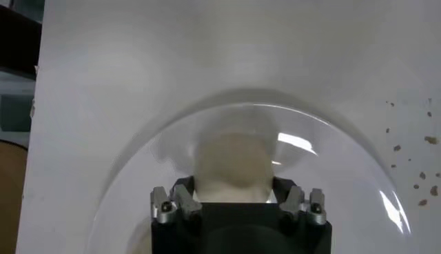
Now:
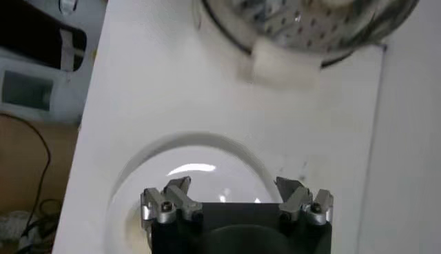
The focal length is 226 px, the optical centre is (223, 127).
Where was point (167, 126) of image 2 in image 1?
[174, 88]
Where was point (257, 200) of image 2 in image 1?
[359, 193]
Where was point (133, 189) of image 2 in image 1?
[130, 203]
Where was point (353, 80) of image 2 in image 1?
out of view
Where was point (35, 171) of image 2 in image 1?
hidden
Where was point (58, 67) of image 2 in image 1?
hidden
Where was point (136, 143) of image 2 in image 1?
[127, 123]
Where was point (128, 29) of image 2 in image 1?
out of view
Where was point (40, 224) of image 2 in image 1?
out of view
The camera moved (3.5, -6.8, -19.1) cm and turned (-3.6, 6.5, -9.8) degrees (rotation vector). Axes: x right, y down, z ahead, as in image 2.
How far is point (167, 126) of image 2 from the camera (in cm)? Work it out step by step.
In image 1: (174, 88)
Lens distortion: small
With the camera's turn undone = (174, 88) rotated by (3.6, -6.5, 9.8) degrees = (155, 61)
Disparity in y = 61 − 126 = -65 px
Pixels from centre = 61 − 127 = -66 px
Depth = (focal length × move down − pixels from centre × move ahead) / disparity = (226 × (-6.8) − (-66) × (-19.1)) / (-65) = (-1536.8 − 1260.6) / (-65) = -2797.4 / (-65) = 43.0 cm
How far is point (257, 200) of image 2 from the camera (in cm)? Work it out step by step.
In image 1: (359, 193)
Lens distortion: small
With the camera's turn undone = (359, 193) rotated by (3.6, -6.5, 9.8) degrees = (313, 193)
Disparity in x = 313 − 257 = 56 px
Pixels from centre = 313 − 223 = 90 px
Depth = (focal length × move right − pixels from centre × move ahead) / disparity = (226 × 3.5 − 90 × (-19.1)) / 56 = (791 − (-1719)) / 56 = 2510 / 56 = 44.8 cm
